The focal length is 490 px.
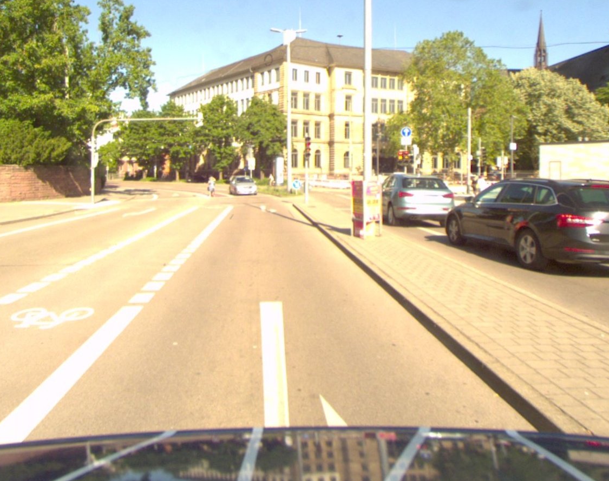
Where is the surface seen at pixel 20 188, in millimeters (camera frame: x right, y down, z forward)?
(-17830, -3203, 29099)

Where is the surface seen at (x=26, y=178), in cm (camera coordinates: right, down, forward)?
(-1774, -391, 2951)

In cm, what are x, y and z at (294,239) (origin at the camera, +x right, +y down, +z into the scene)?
(-31, -5, 1291)

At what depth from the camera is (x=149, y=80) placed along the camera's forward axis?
32833mm

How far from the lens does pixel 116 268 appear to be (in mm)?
9158

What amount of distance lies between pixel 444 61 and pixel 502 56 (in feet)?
24.0

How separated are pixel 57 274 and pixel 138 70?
27.5m

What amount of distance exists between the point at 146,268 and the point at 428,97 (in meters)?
64.0

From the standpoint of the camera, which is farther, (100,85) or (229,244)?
(100,85)

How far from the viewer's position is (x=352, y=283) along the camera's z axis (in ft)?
25.4

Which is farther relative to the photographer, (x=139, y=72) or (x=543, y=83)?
(x=543, y=83)

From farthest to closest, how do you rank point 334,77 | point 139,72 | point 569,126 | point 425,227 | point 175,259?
1. point 334,77
2. point 569,126
3. point 139,72
4. point 425,227
5. point 175,259

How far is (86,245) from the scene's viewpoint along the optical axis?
12.3m

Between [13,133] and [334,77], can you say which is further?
[334,77]

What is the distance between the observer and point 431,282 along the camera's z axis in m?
7.24

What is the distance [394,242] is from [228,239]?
14.4 ft

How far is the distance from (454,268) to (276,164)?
198 feet

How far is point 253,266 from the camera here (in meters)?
9.34

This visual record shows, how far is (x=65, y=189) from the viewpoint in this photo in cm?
3375

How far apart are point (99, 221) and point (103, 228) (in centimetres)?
265

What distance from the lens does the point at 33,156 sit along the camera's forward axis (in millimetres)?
28733

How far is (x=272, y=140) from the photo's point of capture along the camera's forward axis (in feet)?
236

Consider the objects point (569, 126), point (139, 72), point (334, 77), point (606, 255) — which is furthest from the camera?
point (334, 77)
